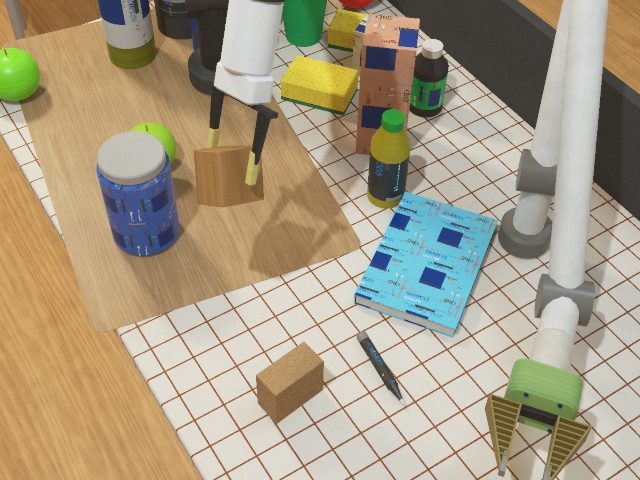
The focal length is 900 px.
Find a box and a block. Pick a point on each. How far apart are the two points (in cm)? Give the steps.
Box: at (290, 382), depth ~ 98.5 cm
Block: at (226, 176), depth ~ 93.7 cm
Offset in the image plane ~ 23.3 cm
Depth offset = 98.5 - 93.7 = 4.8 cm
Total distance = sqrt(offset in the image plane**2 + depth offset**2) = sqrt(23.3**2 + 4.8**2) = 23.8 cm
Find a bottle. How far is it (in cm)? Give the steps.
Pixel: (429, 80)
Edges: (425, 116), (434, 39)
Apparent size = sqrt((434 - 425)**2 + (116 - 39)**2) = 78 px
Real size ~ 11.9 cm
Distance = focal length * real size / apparent size = 900 * 11.9 / 78 = 137.3 cm
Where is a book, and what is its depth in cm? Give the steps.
Pixel: (426, 264)
Edges: (379, 243), (474, 280)
Apparent size = sqrt((474 - 379)**2 + (280 - 243)**2) = 102 px
Real size ~ 13.2 cm
Distance = focal length * real size / apparent size = 900 * 13.2 / 102 = 116.5 cm
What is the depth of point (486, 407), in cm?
91.0
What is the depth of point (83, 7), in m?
3.039
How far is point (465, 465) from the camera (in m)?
0.993
